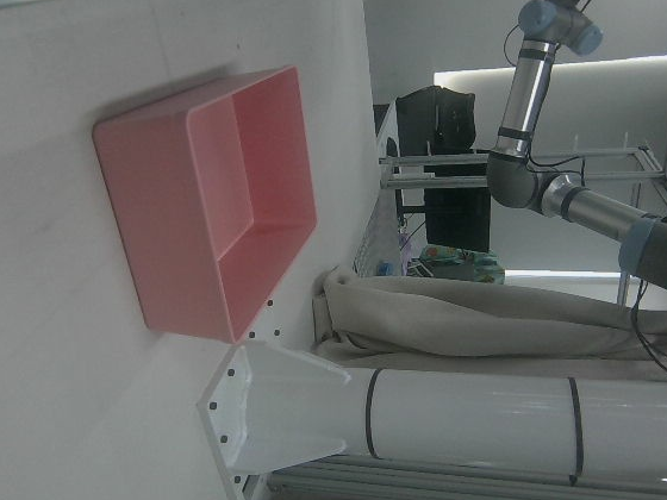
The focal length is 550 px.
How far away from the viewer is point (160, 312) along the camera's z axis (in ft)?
1.862

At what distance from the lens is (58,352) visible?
1.530 ft

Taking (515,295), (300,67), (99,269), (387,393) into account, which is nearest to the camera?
(99,269)

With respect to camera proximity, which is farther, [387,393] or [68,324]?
[387,393]

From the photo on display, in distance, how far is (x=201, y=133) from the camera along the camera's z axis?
2.273 feet

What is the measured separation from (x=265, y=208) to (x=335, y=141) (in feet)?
1.802

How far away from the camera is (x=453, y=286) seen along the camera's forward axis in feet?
3.881

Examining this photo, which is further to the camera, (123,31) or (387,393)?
(387,393)

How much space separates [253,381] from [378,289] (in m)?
0.458

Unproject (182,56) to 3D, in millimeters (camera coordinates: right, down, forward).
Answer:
(-179, -230, 651)

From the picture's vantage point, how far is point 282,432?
0.766m

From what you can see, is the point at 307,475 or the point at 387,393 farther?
the point at 307,475

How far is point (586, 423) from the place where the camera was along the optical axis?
2.198 ft

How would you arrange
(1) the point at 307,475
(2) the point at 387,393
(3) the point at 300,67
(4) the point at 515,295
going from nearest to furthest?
(2) the point at 387,393 → (1) the point at 307,475 → (3) the point at 300,67 → (4) the point at 515,295

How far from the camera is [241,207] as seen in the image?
80.7 centimetres

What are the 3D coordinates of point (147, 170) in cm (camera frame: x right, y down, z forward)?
(-16.8, -7.1, 49.6)

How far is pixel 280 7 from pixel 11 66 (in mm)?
641

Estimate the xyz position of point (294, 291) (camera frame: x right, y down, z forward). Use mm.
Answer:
(-73, 78, 1042)

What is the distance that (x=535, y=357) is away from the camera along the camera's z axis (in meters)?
1.099

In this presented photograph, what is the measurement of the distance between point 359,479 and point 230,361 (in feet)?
1.007

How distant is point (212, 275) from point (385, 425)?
34.5 cm

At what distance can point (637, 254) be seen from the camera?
102.2cm

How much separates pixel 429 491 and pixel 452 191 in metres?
1.884
